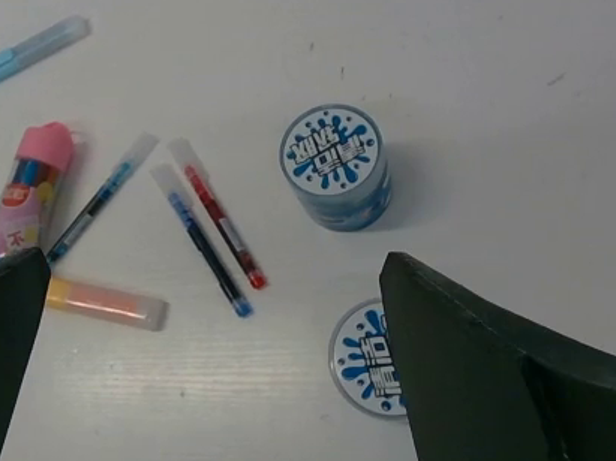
the rolls fingertip range - 22.1 centimeters
